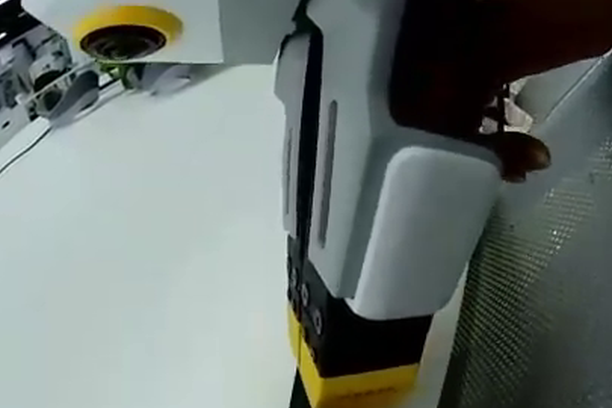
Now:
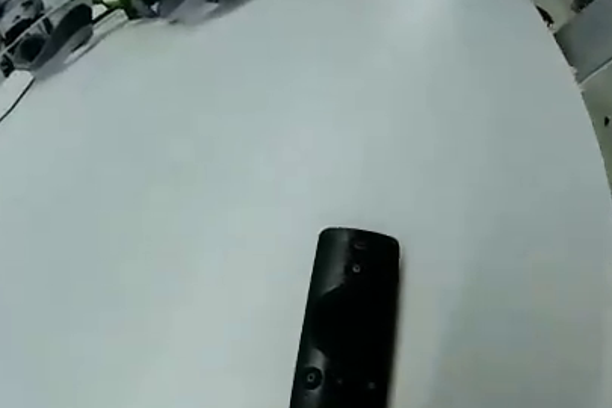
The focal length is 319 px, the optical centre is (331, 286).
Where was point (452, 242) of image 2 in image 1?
[259, 214]
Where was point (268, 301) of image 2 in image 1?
[130, 251]
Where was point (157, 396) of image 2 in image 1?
[56, 304]
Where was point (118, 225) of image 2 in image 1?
[74, 217]
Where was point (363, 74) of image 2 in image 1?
[253, 123]
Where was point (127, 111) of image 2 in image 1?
[102, 154]
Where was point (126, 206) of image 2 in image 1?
[81, 207]
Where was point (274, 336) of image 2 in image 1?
[125, 269]
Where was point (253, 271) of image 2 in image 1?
[129, 236]
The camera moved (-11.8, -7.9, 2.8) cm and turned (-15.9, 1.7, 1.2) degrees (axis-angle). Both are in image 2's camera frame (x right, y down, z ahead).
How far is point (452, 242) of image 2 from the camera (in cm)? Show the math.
Match in image 1: (259, 214)
Lens distortion: too large to triangulate
Estimated depth ≈ 15.5 cm
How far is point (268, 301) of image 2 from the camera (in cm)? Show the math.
Match in image 1: (130, 251)
Lens distortion: too large to triangulate
Estimated depth ≈ 14.3 cm
